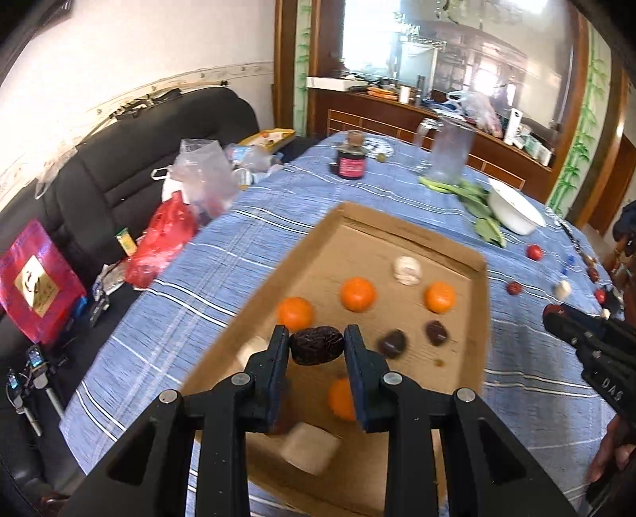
the blurred pale chunk at (308, 447) vs the open cardboard tray at (413, 233), which is further away
Tell me briefly.
Answer: The open cardboard tray lies farther out.
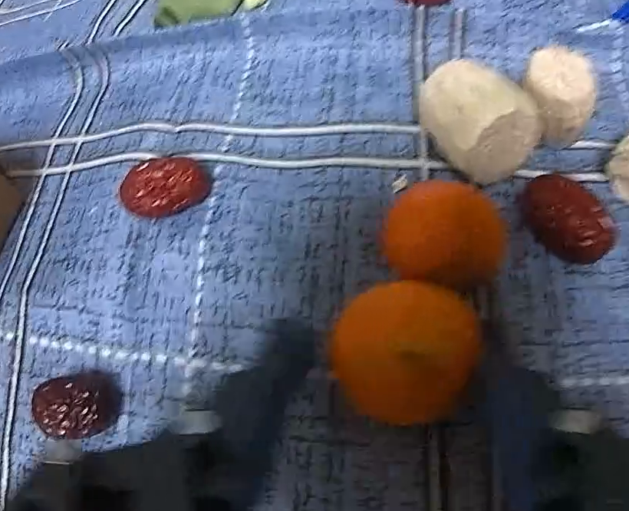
the table at (311, 90) vs the orange at (404, 350), which is further away
Tell me briefly.
Answer: The table lies farther out.
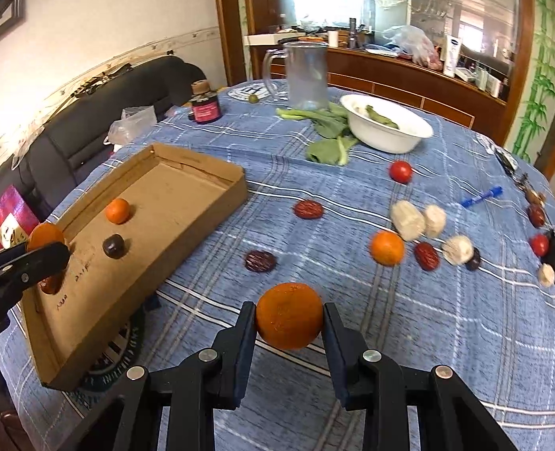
the glossy white bowl at (389, 130) vs the woven blue checked cloth at (409, 329), which is further away
Tell me briefly.
Answer: The glossy white bowl lies farther out.
